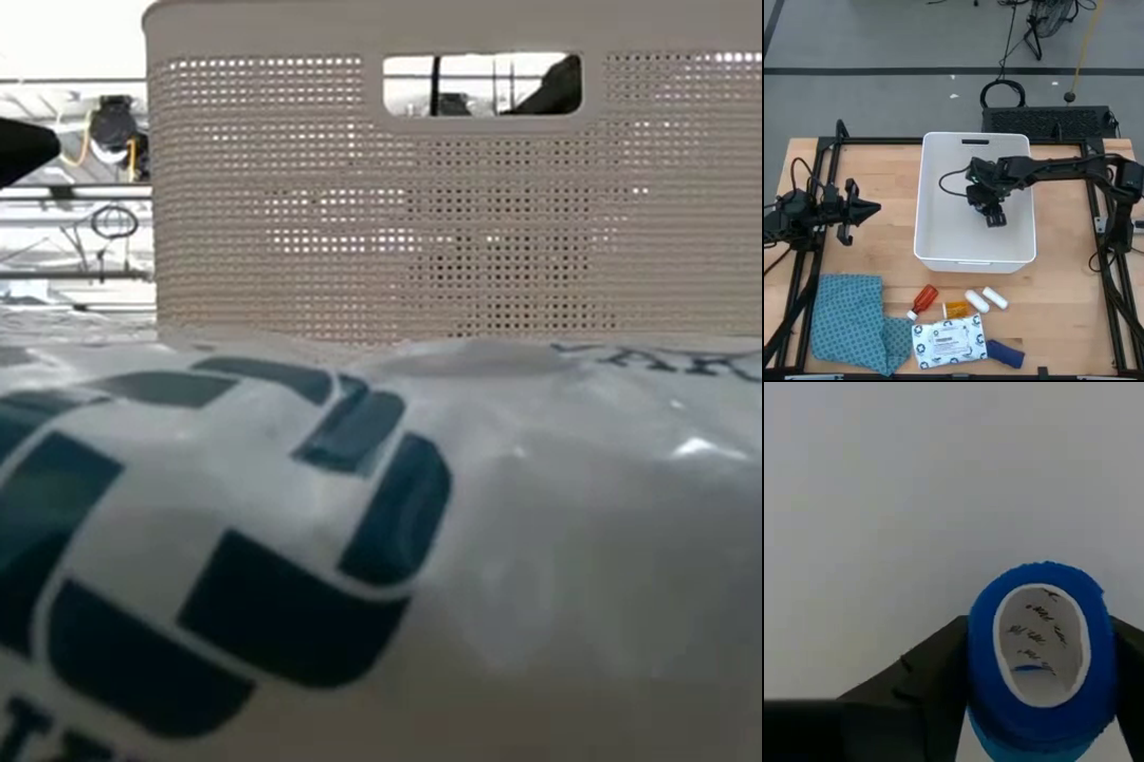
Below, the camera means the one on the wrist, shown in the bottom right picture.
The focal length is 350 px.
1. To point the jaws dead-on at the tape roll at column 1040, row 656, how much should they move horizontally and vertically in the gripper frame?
right by 0.3 centimetres, then down by 1.4 centimetres
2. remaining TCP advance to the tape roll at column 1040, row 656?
0.6 centimetres
